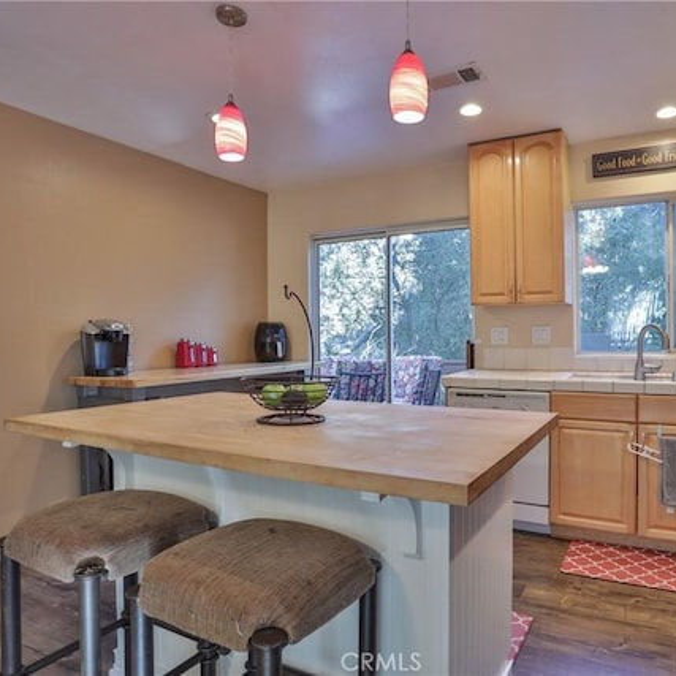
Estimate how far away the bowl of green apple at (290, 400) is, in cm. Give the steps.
Endpoints: (246, 387), (334, 384)
Real span ≈ 27.2 cm
Span in pixels = sqrt((334 - 246)^2 + (387 - 384)^2) = 88 px
Focal length ≈ 520 px
Distance = focal length * real span / span in pixels = 520 * 27.2 / 88 = 160.7 cm
